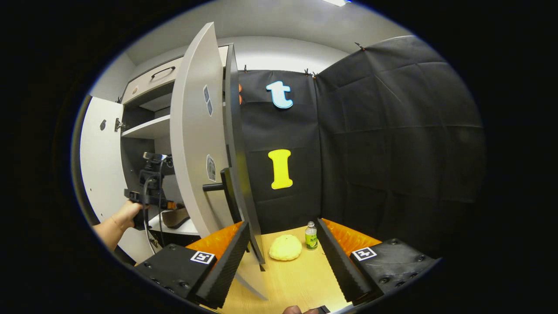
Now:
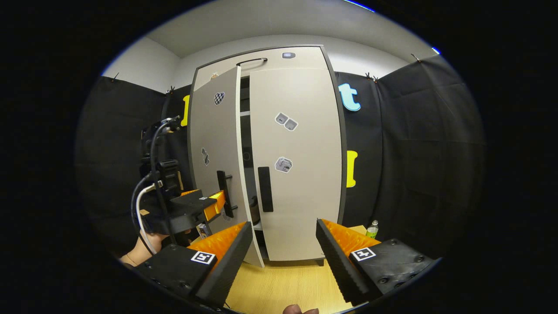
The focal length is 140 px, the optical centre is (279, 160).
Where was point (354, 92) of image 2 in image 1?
[286, 89]
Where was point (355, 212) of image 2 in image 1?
[302, 212]
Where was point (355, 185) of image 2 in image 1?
[292, 184]
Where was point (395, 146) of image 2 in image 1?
[333, 141]
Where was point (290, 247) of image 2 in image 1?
hidden
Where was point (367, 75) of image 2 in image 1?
[305, 71]
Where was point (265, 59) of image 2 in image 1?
[173, 68]
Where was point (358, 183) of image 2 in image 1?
[296, 183]
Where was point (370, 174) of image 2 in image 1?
[310, 172]
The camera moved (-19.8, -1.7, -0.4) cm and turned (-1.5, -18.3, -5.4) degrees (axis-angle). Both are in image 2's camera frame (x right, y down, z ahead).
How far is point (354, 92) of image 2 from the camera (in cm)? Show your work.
Same point in image 1: (286, 89)
Lens distortion: too large to triangulate
Depth ~ 95.1 cm
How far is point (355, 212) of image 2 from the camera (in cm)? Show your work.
Same point in image 1: (302, 212)
Lens distortion: too large to triangulate
Depth ~ 105.3 cm
